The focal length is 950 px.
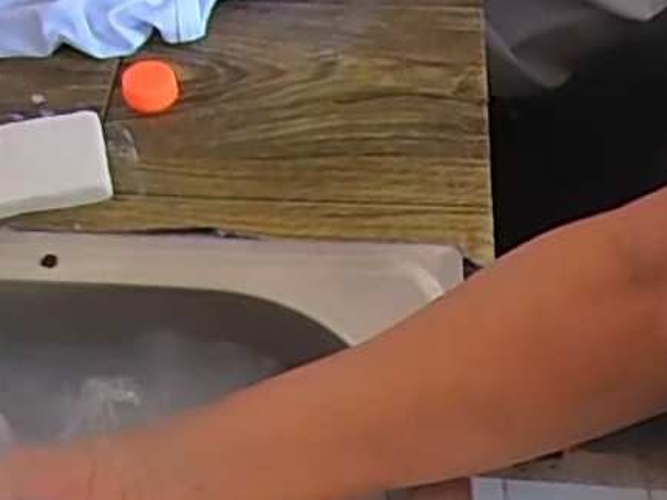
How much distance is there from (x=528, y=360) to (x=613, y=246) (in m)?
0.052

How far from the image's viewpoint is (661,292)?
34.0 centimetres

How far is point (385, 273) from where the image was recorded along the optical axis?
473mm

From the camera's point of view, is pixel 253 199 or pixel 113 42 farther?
pixel 113 42

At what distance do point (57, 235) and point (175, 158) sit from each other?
81 millimetres

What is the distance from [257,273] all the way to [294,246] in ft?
0.080

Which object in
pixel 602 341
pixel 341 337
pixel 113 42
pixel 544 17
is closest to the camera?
pixel 602 341

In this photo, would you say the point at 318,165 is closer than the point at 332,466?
No

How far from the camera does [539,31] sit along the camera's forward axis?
123.3 cm

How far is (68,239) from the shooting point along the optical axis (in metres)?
0.486

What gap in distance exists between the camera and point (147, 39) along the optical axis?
23.00 inches

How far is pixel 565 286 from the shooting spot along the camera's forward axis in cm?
35.6

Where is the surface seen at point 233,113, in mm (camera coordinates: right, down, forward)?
(-57, -78, 552)

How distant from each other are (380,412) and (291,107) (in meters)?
0.242

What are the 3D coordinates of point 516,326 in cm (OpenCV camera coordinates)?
(6.9, 2.9, 35.9)

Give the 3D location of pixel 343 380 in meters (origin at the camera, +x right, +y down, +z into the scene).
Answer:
(0.004, 0.052, 0.378)

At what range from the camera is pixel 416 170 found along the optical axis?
1.726ft

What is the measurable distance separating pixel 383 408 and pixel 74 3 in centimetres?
32.7

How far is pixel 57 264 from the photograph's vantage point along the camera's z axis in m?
0.479

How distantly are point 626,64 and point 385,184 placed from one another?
23.54 inches

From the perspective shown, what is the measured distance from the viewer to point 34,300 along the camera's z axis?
482mm

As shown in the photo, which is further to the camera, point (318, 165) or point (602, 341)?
point (318, 165)

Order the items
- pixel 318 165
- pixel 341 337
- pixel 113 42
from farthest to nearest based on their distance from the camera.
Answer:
pixel 113 42 → pixel 318 165 → pixel 341 337
